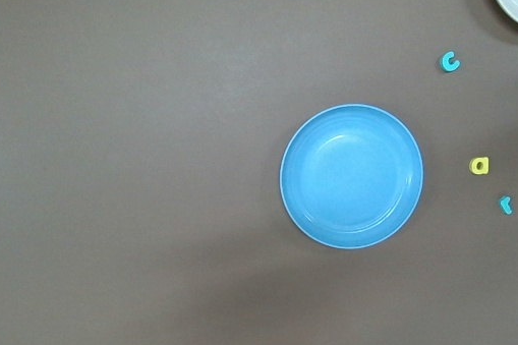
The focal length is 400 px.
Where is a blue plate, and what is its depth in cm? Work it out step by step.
Location: (352, 166)
Edges: (351, 105), (351, 248)
Span in the image = 248 − 105 = 143 px
True span ≈ 19.6 cm
Distance from the camera = focal length × true span / span in the image = 400 × 19.6 / 143 = 54.8 cm
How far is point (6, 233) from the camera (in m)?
0.540
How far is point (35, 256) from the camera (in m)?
0.549
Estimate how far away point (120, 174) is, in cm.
53.5
